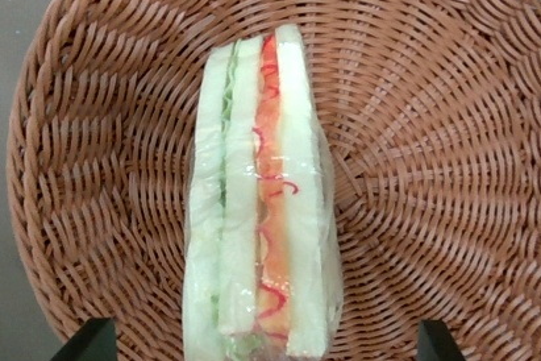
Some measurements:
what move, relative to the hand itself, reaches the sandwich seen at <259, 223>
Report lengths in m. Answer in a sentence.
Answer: The end effector reaches the sandwich seen at <259, 223> with its fingertips after moving 0.005m left, 0.028m up and 0.024m forward.
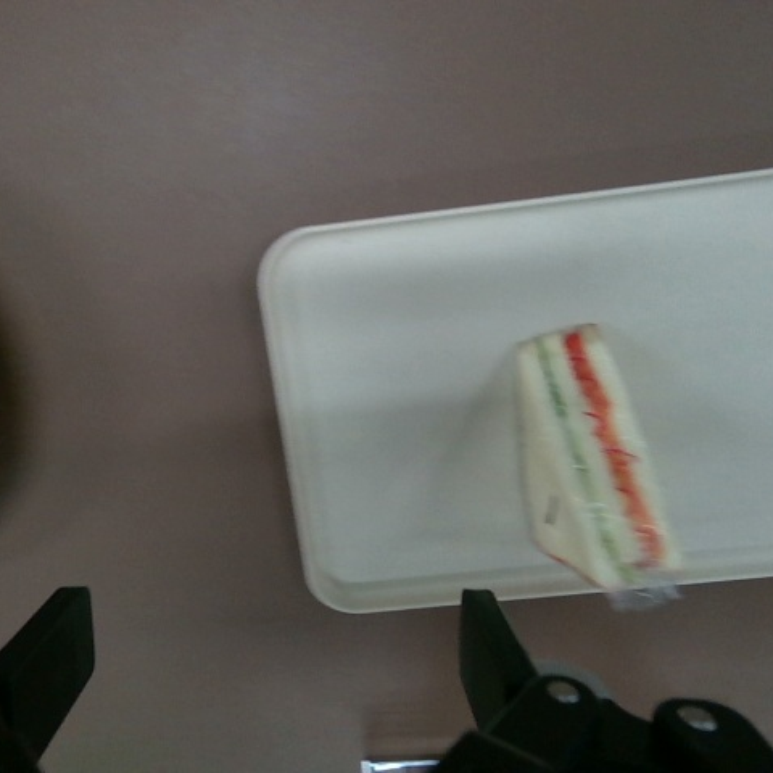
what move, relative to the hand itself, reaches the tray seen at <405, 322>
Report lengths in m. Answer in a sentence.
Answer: The end effector reaches the tray seen at <405, 322> with its fingertips after moving 0.060m right, 0.059m up and 0.228m forward.
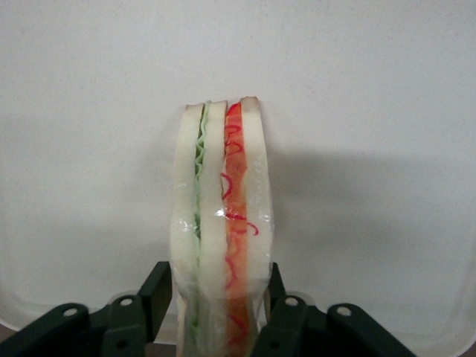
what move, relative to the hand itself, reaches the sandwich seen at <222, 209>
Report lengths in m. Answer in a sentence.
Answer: The end effector reaches the sandwich seen at <222, 209> with its fingertips after moving 0.005m right, 0.047m up and 0.032m back.
